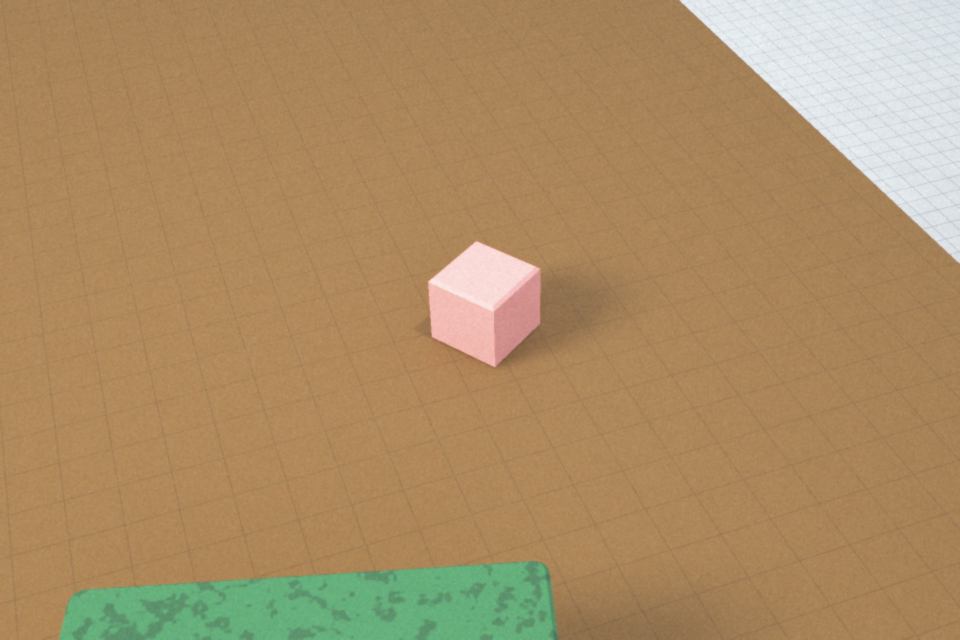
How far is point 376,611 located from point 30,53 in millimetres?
359

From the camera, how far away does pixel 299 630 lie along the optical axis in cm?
25.7

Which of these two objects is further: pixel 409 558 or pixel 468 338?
pixel 468 338

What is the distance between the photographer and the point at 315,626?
0.26m

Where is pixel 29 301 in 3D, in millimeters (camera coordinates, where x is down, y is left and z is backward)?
(-6, 147, -395)

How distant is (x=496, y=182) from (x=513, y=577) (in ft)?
0.67

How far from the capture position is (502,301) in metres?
0.35

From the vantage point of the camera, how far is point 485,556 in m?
0.31

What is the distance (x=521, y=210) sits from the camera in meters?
0.43

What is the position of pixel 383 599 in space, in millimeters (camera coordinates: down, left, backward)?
(60, 21, -262)

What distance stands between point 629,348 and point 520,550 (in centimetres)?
8.4

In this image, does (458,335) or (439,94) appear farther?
(439,94)

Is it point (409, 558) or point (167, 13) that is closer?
point (409, 558)

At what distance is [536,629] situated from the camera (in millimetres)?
256

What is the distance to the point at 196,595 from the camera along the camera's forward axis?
264 mm

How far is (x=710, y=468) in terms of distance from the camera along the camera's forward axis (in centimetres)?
33.4

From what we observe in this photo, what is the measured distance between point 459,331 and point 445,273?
1.8 cm
